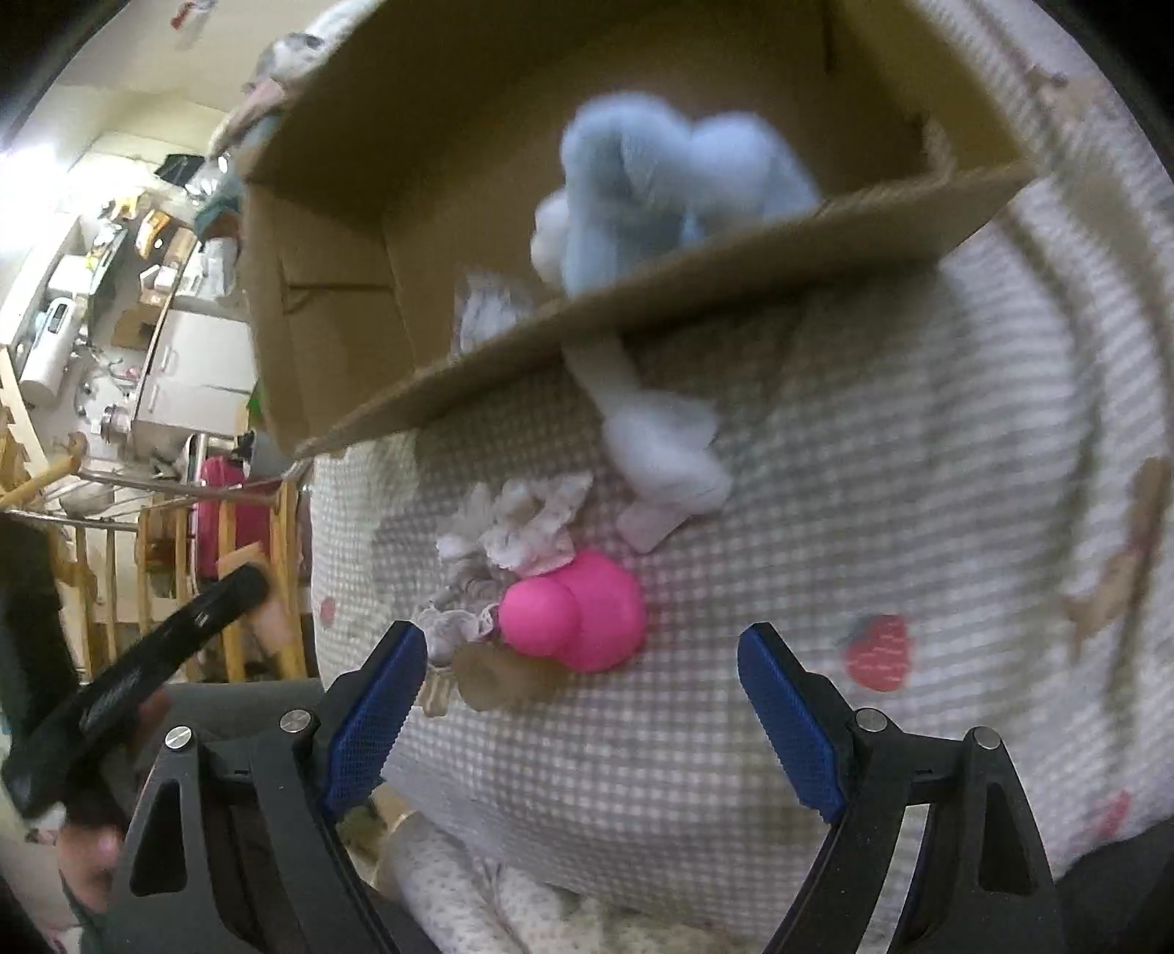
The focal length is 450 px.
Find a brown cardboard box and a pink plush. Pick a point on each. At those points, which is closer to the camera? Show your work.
Brown cardboard box: at (409, 170), depth ≈ 20.7 cm
Pink plush: at (580, 614), depth ≈ 13.7 cm
Compare the depths: 13.7 < 20.7
Closer: pink plush
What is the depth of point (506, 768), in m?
0.17
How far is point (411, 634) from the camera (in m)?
0.10
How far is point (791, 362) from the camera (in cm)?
12.1
